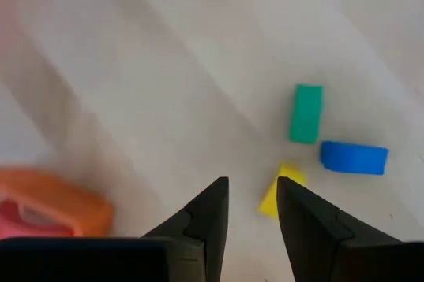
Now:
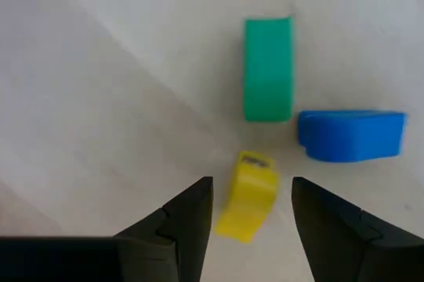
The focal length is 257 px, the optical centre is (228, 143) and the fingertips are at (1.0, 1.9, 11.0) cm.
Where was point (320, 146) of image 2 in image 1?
[332, 161]
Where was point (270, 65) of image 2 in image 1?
[308, 111]
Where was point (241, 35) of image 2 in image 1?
[293, 92]
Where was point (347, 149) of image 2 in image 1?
[348, 164]
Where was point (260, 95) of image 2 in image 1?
[301, 126]
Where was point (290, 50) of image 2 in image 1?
[321, 105]
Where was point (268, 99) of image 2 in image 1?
[305, 129]
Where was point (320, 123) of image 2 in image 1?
[334, 146]
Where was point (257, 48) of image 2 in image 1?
[302, 101]
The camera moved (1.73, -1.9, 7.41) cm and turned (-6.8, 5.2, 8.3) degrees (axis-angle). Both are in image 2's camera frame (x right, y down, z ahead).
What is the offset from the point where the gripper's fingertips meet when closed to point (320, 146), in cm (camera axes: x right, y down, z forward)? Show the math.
In image 1: (332, 161)
Lens distortion: small
With the camera's turn undone = (332, 161) rotated by (6.8, -5.2, -8.3) degrees = (305, 117)
Parallax in y = 117 - 146 = -29 px
Pixels from centre = 117 - 143 = -26 px
Depth = (focal length * move down - pixels from centre * move ahead) / parallax = (257 * (-1.9) - (-26) * 7.41) / (-29) = (-488.3 - (-192.66)) / (-29) = -295.64 / (-29) = 10.2 cm
Right of the camera = (x - centre x) * depth / focal length = (320 - 228) * 10.2 / 257 = 3.7 cm
Down from the camera = (y - centre y) * depth / focal length = (146 - 143) * 10.2 / 257 = 0.1 cm
Offset = (right, down, depth) - fingertips = (3.7, 0.1, 10.2) - (1.0, 1.9, 11.0) = (2.7, -1.8, -0.8) cm
Would closing now pinch that exact spot? no
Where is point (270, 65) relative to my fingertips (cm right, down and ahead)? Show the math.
In image 1: (308, 111)
Lens distortion: small
With the camera's turn undone = (308, 111) rotated by (6.8, -5.2, -8.3) degrees = (277, 71)
Parallax in x = 277 - 270 = 7 px, too small to triangulate
Depth by eye ~ 9.3 cm
Right of the camera = (x - centre x) * depth / focal length = (270 - 228) * 9.3 / 257 = 1.5 cm
Down from the camera = (y - centre y) * depth / focal length = (65 - 143) * 9.3 / 257 = -2.8 cm
Offset = (right, down, depth) - fingertips = (1.5, -2.8, 9.3) - (1.0, 1.9, 11.0) = (0.5, -4.7, -1.7) cm
Would closing now pinch that exact spot? no
